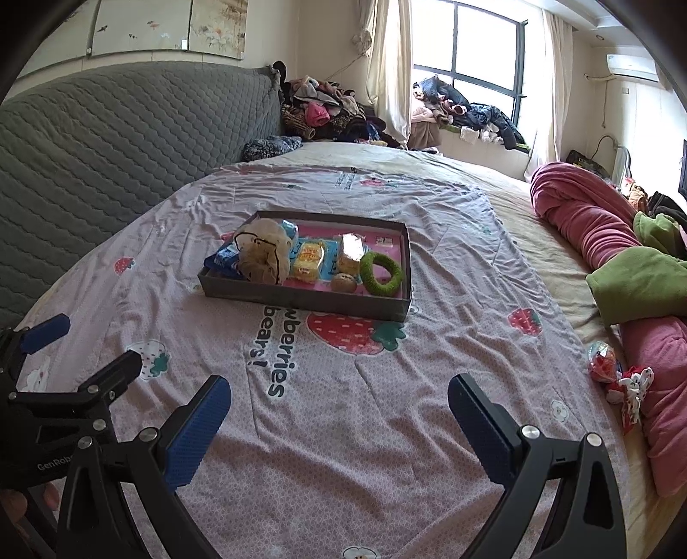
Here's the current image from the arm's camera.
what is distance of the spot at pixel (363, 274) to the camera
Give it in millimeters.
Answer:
343 millimeters
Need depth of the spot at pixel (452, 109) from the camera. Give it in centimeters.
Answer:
202.3 centimeters
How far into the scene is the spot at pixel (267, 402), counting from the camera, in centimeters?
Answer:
23.3 centimeters
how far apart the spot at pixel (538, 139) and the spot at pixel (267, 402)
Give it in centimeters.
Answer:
321.4 centimeters
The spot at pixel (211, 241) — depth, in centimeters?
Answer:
47.2 centimeters
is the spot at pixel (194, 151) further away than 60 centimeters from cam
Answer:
yes
